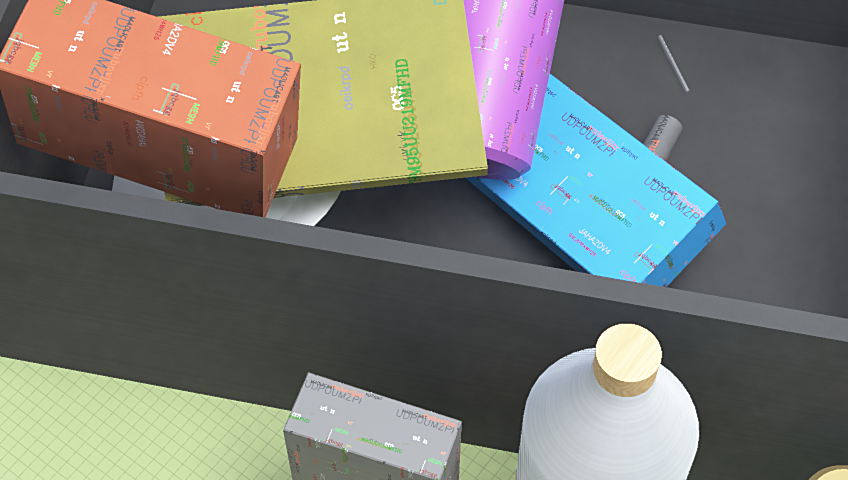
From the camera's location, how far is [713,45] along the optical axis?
3.895 ft

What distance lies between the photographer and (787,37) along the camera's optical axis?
3.904 feet

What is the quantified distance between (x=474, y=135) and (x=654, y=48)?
0.285 m

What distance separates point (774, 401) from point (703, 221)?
0.172m

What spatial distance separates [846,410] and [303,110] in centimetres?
37.7

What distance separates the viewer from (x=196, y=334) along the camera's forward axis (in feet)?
3.140

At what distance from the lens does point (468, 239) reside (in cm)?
109.4

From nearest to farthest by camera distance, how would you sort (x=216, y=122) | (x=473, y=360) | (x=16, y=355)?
(x=216, y=122) < (x=473, y=360) < (x=16, y=355)

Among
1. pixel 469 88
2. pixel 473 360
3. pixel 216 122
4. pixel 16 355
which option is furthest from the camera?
pixel 16 355

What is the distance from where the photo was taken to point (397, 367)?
0.939 metres

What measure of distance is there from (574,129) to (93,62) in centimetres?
35.6

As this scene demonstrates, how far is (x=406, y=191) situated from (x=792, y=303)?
0.286 m

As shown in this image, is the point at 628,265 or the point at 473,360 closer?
the point at 473,360

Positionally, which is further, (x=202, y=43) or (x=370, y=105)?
(x=370, y=105)

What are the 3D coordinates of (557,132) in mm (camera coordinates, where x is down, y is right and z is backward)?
(-75, 93, -1069)

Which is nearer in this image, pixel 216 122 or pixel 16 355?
pixel 216 122

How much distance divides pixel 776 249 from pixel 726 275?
0.044 m

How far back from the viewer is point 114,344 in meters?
0.994

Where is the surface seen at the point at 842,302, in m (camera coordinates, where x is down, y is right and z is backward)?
(0.044, 0.292, -1.067)

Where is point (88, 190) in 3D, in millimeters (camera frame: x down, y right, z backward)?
(-28, -188, -856)

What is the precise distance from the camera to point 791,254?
108.7 centimetres

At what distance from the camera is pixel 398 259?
0.832 meters

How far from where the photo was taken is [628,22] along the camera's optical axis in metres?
1.199
